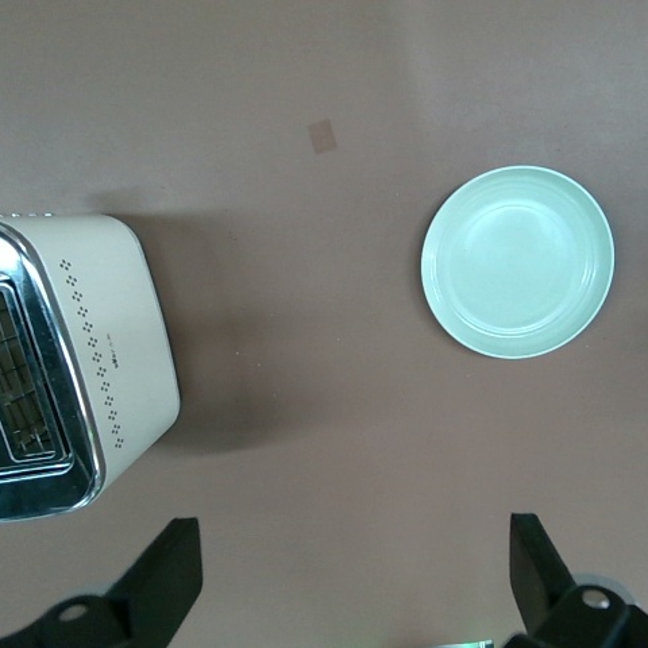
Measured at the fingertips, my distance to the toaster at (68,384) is 34.6 cm.
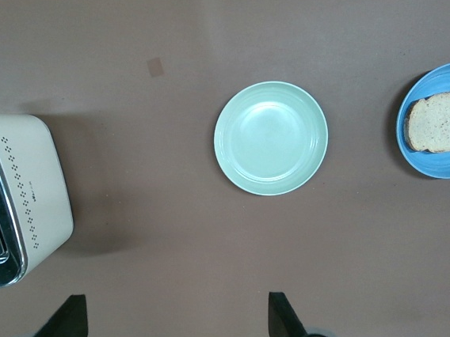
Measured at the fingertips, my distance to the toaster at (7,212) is 34.7 cm.
